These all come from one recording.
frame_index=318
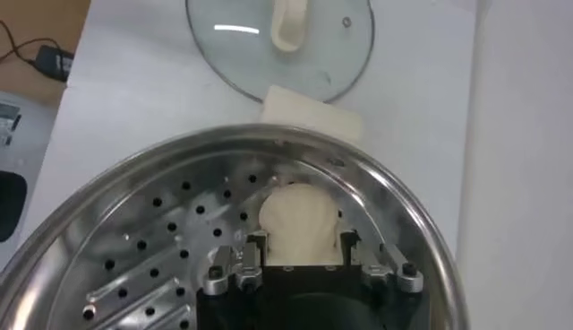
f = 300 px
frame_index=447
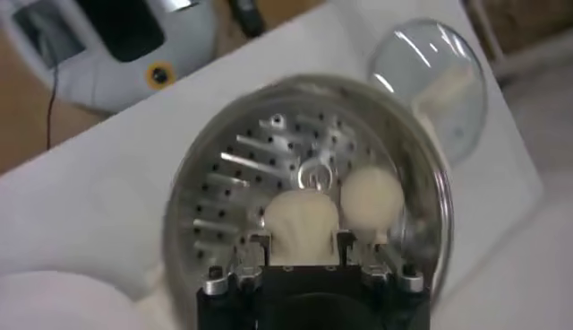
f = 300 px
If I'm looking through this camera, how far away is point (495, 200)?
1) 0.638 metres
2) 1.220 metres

1

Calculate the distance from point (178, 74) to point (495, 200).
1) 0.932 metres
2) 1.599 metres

1

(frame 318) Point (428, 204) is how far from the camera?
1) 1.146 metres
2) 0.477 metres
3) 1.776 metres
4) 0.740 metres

2

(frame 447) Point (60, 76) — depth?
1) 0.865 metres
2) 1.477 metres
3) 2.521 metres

1

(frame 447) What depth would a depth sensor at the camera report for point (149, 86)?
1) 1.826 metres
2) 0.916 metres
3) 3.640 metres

2

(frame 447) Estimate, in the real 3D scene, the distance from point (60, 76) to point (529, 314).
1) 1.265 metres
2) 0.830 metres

1

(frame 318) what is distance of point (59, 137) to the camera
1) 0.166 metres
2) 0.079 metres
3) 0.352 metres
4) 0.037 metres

3

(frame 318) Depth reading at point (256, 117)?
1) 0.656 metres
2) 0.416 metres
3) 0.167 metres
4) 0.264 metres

2

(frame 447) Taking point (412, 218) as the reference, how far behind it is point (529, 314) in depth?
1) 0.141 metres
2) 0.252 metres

1

